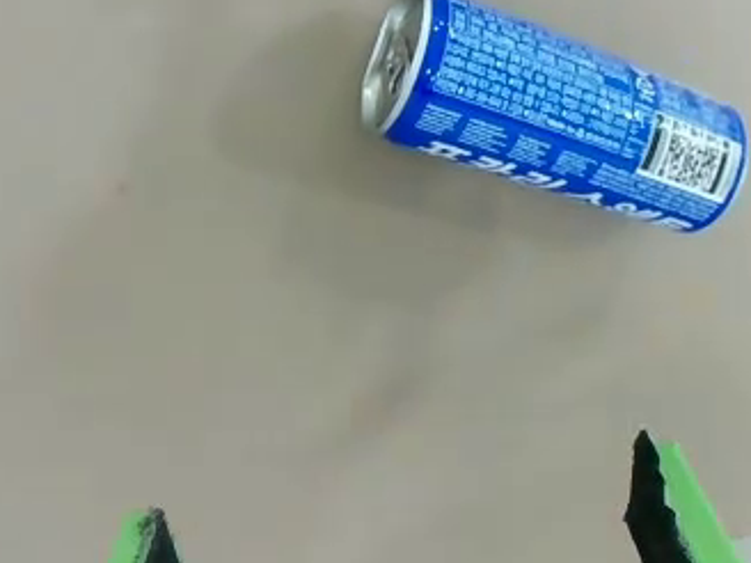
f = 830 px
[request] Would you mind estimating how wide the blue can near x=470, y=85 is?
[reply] 50 mm
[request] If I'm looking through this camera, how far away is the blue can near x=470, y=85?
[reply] 245 mm
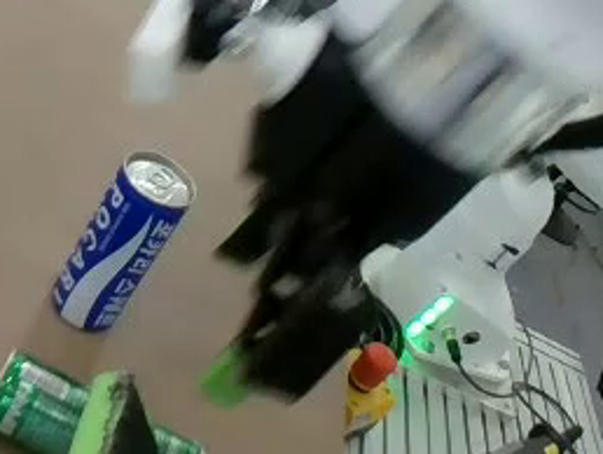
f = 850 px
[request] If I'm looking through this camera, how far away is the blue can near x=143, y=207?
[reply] 518 mm
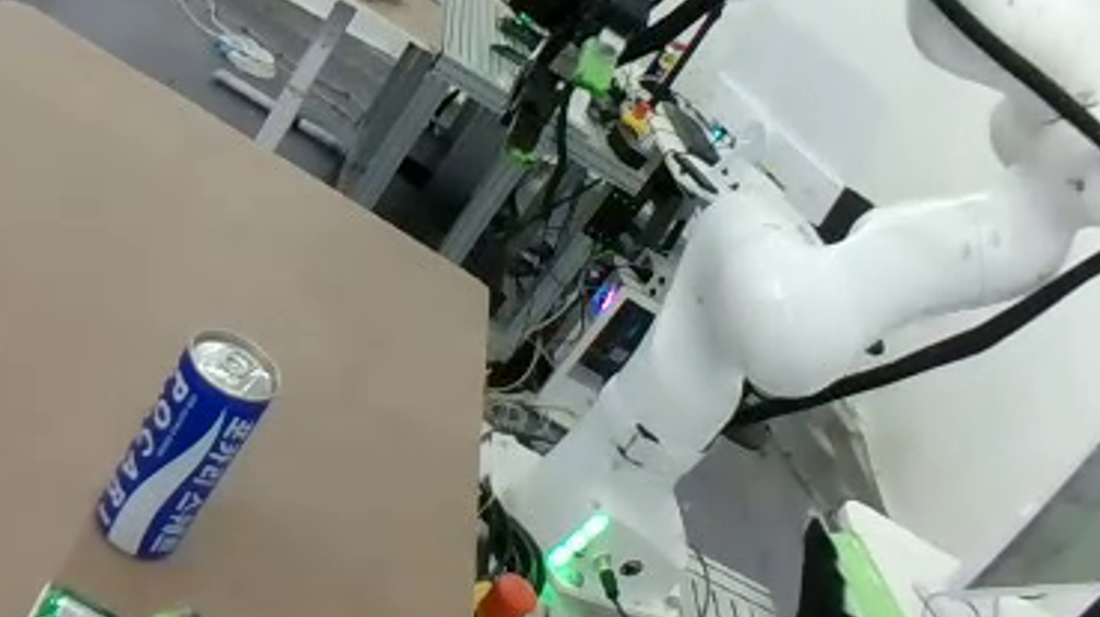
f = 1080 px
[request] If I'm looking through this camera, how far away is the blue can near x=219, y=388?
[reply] 516 mm
